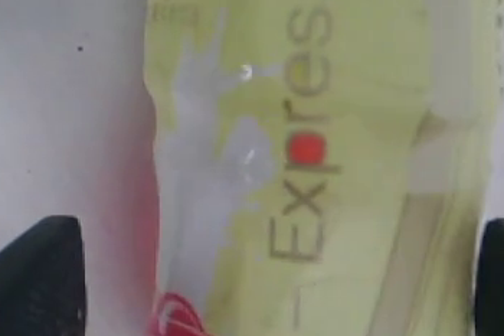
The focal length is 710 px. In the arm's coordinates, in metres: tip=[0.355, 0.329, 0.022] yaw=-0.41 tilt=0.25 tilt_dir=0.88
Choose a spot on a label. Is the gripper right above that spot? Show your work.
Label: pixel (317, 116)
Going straight down, the gripper lands at: (275, 260)
Error right in the image ≈ 0.003 m
Error up in the image ≈ 0.028 m
Image right, in the arm's axes = (cos(yaw), sin(yaw)) = (cos(-0.41), sin(-0.41)) = (0.917, -0.399)
Image up, in the arm's axes = (-sin(yaw), cos(yaw)) = (0.399, 0.917)
Move = error right × image right + error up × image up = 0.003 × (0.917, -0.399) + 0.028 × (0.399, 0.917) = (0.014, 0.024) m
New position = tip + move = (0.355, 0.329) + (0.014, 0.024) = (0.369, 0.353) m
Length of the move = √(0.014² + 0.024²) = 0.028 m
Lined up (within 0.02 m)? 0.028 ≥ 0.02, so no
